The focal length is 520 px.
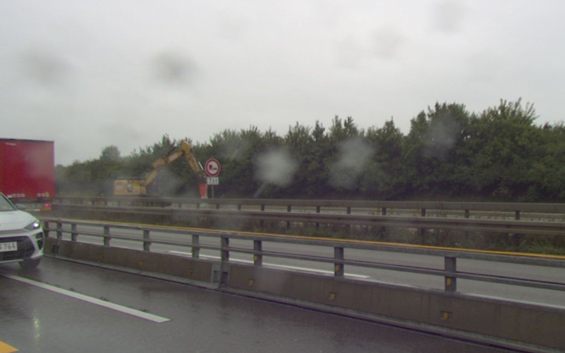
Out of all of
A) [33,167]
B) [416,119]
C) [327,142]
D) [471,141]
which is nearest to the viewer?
[33,167]

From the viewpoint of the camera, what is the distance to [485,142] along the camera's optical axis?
127 feet

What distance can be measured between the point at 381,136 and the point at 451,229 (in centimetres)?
3233

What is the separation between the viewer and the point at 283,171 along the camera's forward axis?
51.5 m

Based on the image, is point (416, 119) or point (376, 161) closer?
point (416, 119)

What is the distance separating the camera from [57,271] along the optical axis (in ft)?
33.0

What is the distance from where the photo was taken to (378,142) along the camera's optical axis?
4399 cm

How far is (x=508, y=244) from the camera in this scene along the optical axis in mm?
12247

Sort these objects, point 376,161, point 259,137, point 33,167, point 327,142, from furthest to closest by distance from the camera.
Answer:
point 259,137
point 327,142
point 376,161
point 33,167

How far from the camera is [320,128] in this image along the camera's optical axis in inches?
1992

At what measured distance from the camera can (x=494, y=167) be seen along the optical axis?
1433 inches

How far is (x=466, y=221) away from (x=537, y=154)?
1038 inches

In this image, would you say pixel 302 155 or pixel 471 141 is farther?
pixel 302 155

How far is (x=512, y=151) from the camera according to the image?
3624 centimetres

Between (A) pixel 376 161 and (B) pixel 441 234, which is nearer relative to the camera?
(B) pixel 441 234

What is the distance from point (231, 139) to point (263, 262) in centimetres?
5280

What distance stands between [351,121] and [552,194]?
20891mm

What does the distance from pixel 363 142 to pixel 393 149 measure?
410 centimetres

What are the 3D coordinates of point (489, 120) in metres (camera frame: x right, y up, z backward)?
(16.24, 4.28, -39.39)

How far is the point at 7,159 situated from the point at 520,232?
2341 cm

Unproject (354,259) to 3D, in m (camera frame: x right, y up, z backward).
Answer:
(1.51, -1.68, -10.62)

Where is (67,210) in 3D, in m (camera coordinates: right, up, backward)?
(-11.78, -1.83, -29.62)

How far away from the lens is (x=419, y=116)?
4237 cm
